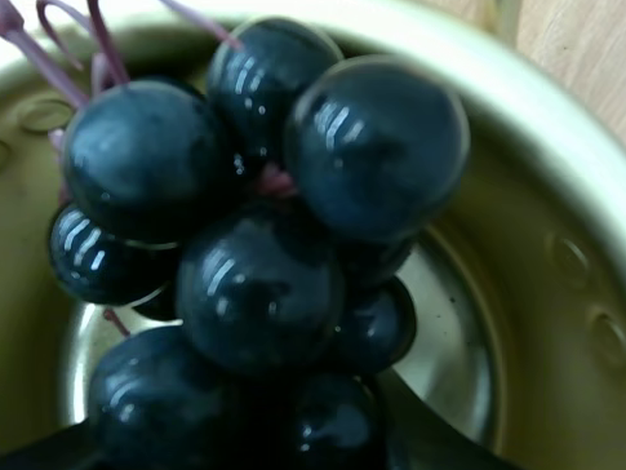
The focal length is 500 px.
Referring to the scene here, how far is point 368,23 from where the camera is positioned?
0.077 meters

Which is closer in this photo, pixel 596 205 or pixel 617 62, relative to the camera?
pixel 596 205

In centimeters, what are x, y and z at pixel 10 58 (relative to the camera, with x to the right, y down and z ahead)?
(-5.1, -3.0, 8.8)

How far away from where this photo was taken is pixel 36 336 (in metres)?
0.136

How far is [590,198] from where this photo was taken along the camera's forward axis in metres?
0.070

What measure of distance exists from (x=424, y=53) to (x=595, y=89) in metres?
0.090

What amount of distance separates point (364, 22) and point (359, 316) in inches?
1.88

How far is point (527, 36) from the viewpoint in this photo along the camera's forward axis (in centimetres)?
14.0

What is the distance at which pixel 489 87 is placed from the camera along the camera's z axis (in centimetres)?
7.3

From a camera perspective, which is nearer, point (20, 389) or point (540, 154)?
point (540, 154)

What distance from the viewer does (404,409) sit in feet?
0.279

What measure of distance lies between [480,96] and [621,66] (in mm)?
93

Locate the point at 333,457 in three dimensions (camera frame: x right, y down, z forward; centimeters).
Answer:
(0.3, 3.5, 7.8)

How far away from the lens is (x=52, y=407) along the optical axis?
0.142 metres

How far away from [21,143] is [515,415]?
4.91 inches

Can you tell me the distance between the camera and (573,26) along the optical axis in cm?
13.9
